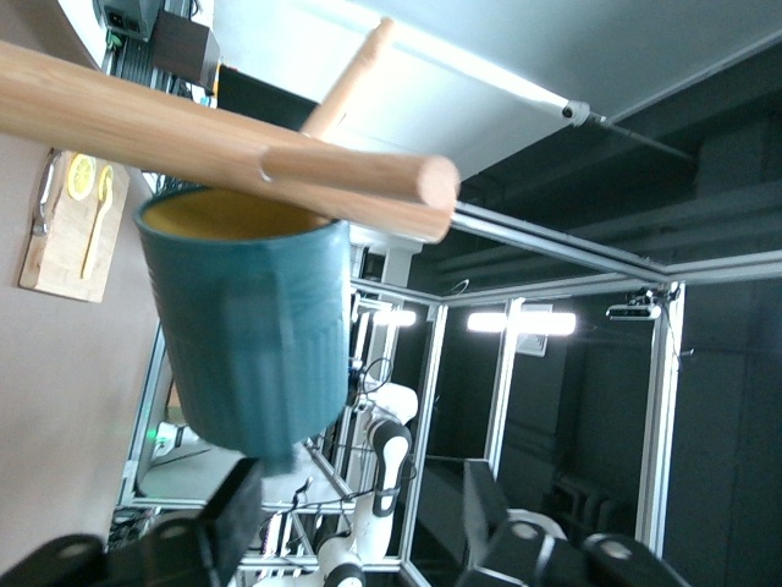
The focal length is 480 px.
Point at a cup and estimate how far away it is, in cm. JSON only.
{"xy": [248, 269], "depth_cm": 14.1}
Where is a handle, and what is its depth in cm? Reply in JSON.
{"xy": [64, 104], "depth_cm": 12.9}
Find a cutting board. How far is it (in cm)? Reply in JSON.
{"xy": [53, 268], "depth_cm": 58.8}
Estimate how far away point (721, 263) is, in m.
1.023
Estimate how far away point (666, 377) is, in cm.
104.1
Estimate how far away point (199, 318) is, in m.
0.144
